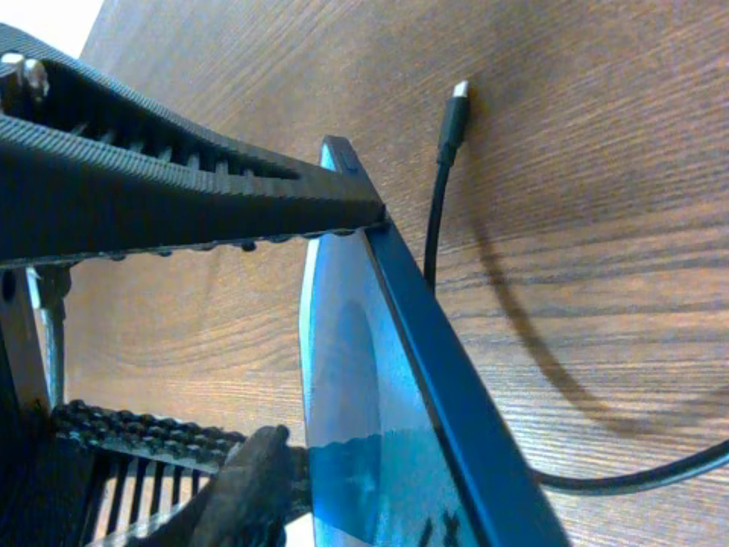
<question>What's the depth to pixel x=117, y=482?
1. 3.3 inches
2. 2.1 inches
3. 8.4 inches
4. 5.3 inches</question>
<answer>4.</answer>
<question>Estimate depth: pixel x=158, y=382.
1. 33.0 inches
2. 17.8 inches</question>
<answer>2.</answer>
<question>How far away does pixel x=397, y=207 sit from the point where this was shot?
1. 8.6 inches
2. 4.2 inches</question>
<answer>1.</answer>
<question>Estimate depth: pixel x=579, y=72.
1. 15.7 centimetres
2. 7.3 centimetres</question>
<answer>1.</answer>
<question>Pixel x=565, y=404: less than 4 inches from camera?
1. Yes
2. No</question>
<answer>2.</answer>
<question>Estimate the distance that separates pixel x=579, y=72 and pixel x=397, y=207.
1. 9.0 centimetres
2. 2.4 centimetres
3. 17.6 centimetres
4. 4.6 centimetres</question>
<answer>1.</answer>
